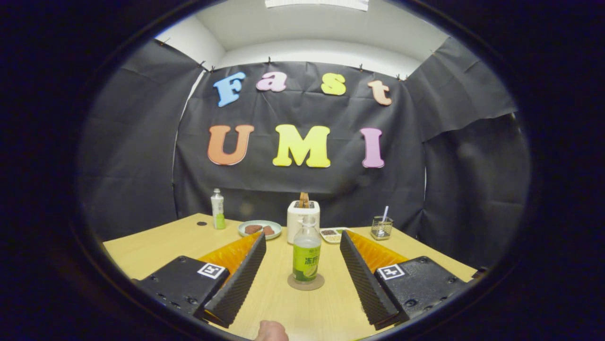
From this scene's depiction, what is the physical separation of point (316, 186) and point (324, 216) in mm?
209

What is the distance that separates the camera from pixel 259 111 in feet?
2.931

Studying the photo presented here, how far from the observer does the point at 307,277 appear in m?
0.272

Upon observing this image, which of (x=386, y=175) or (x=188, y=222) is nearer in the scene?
(x=188, y=222)

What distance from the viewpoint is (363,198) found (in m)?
0.890

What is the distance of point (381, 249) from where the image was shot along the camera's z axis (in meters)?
0.097

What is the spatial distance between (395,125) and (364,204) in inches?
26.63

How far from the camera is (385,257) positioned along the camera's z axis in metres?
0.085

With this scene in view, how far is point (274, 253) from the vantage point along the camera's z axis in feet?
1.419

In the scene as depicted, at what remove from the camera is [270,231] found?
59.9cm

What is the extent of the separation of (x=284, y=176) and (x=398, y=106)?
103.3 cm

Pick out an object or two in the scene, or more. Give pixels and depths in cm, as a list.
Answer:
- coaster [306,282]: 27.5 cm
- bottle [306,253]: 26.9 cm

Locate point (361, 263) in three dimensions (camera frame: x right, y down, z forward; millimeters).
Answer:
(37, 70, 81)

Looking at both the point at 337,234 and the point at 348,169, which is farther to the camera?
the point at 348,169

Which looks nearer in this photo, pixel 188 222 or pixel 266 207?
pixel 188 222

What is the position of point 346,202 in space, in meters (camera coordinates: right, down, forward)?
(0.240, 0.200, 0.884)

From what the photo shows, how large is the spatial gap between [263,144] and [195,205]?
637 millimetres

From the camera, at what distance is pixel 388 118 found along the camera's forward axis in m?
0.898
